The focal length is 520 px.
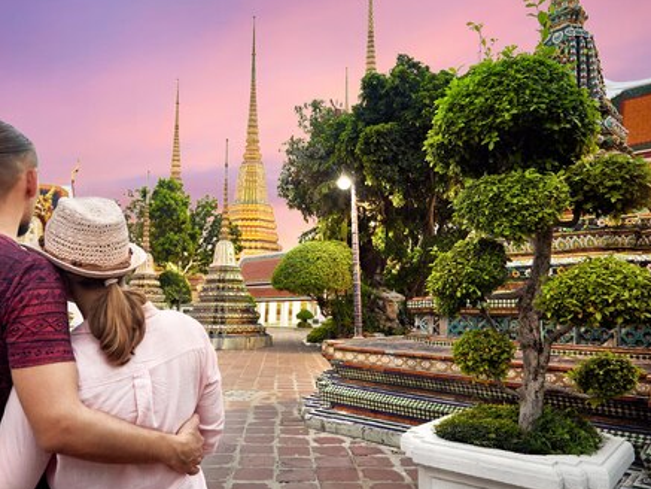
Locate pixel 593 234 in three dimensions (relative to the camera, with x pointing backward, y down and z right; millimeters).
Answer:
(-7258, -133, 3602)

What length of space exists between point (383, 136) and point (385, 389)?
9.98m

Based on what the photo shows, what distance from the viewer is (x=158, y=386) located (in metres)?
1.36

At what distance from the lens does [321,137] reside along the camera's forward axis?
16.8 meters

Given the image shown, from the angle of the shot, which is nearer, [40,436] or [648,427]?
[40,436]

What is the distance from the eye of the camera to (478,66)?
3367mm

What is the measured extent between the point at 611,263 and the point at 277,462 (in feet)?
10.6

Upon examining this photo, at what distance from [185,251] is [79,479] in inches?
1044

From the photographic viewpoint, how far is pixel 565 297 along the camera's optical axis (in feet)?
9.34

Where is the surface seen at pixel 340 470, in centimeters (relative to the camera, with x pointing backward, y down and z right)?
(-448, 194, 12)

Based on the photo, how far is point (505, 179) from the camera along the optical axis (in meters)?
3.11

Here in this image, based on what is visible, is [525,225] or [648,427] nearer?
[525,225]

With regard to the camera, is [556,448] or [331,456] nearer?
[556,448]

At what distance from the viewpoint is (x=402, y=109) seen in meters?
15.3

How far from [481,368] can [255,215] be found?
33.1m

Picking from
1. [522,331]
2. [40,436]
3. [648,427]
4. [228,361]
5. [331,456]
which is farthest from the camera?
[228,361]

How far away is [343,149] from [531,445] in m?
13.2

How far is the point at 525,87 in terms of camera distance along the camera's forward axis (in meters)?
3.16

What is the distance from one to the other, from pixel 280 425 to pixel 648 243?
17.2 ft

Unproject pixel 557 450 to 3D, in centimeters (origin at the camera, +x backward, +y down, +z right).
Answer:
(-284, 109, 122)

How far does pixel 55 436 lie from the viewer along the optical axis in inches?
44.9

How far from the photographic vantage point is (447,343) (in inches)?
297

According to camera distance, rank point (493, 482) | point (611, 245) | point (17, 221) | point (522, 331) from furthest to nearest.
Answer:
point (611, 245)
point (522, 331)
point (493, 482)
point (17, 221)
